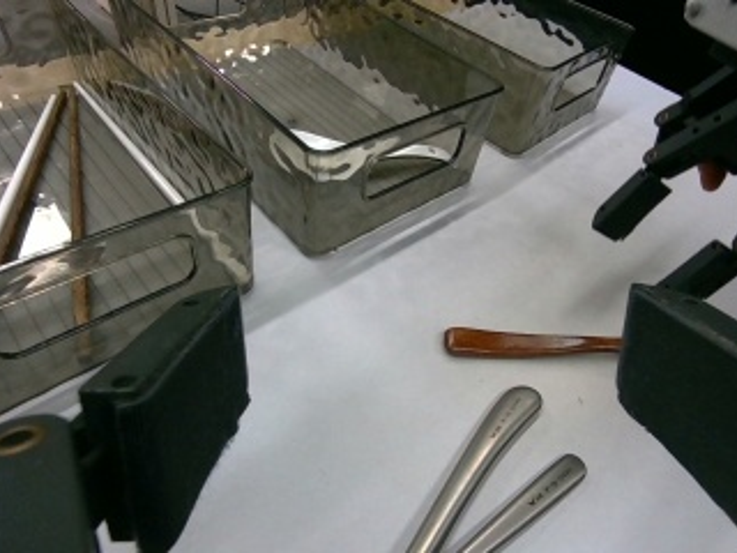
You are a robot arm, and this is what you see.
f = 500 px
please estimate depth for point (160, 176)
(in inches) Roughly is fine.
13

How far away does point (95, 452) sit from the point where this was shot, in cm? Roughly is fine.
6

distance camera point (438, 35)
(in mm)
392

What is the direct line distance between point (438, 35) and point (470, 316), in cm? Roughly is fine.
24

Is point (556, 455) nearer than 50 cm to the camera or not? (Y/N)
Y.

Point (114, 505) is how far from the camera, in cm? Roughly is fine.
7

